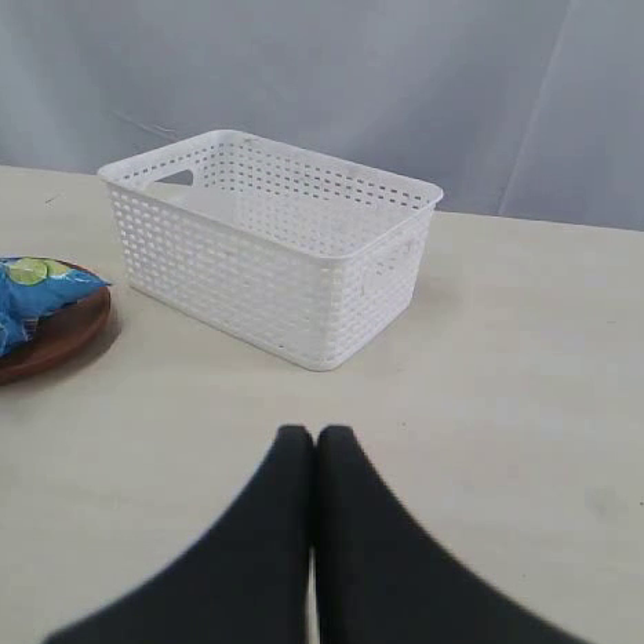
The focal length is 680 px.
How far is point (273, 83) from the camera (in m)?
1.007
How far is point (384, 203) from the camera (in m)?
0.538
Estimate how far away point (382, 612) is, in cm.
6.3
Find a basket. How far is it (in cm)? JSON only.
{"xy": [290, 247], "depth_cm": 40.1}
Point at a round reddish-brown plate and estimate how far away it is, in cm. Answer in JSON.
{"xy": [69, 330], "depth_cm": 45.0}
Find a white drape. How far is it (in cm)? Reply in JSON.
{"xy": [581, 111], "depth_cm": 94.1}
